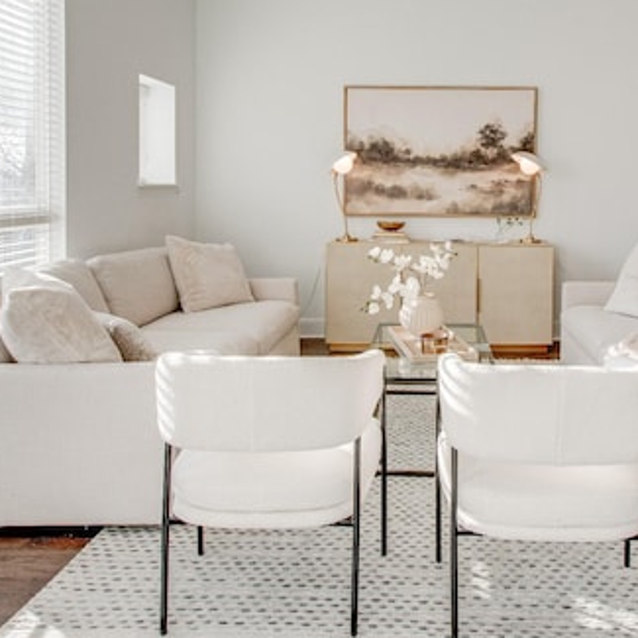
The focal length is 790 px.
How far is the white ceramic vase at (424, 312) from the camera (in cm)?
353.3
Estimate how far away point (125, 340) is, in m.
2.865
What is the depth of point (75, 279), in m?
3.674
